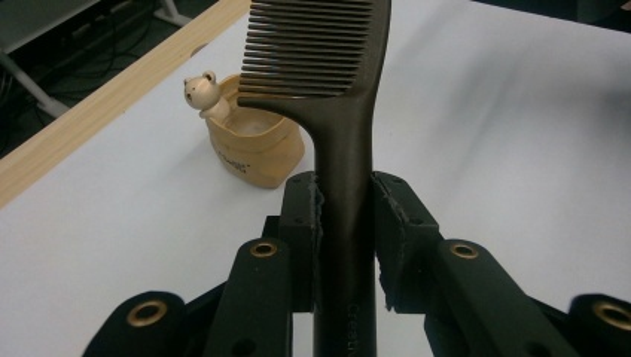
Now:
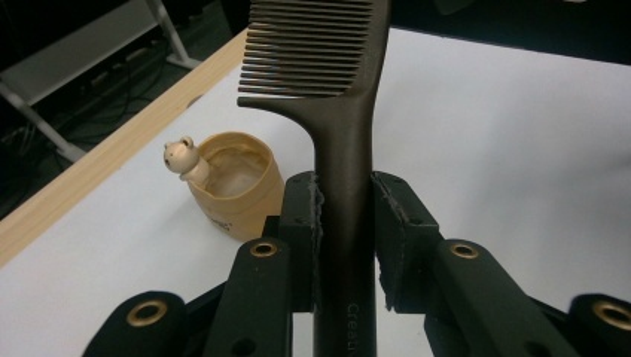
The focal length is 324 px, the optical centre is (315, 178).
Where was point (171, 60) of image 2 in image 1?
[159, 15]
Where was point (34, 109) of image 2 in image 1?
[12, 58]
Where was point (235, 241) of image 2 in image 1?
[251, 187]
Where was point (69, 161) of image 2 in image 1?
[51, 116]
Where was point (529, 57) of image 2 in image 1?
[541, 21]
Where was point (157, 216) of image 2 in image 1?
[167, 160]
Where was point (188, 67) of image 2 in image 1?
[178, 24]
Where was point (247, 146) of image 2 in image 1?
hidden
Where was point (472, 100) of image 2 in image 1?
[484, 60]
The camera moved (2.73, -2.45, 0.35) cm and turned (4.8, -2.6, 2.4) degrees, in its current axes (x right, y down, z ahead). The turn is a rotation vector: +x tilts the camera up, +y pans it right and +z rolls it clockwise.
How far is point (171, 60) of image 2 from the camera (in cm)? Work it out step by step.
In image 1: (159, 15)
Lens distortion: small
Corrected for the turn = (159, 15) rotated by (-4.8, 2.6, -2.4) degrees = (176, 56)
Parallax in x = 176 - 171 = 5 px, too small to triangulate
Depth ~ 183.0 cm
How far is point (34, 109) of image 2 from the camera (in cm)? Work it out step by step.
In image 1: (12, 58)
Lens distortion: small
Corrected for the turn = (12, 58) rotated by (-4.8, 2.6, -2.4) degrees = (41, 104)
Parallax in x = 41 - 34 = 7 px, too small to triangulate
Depth ~ 136.9 cm
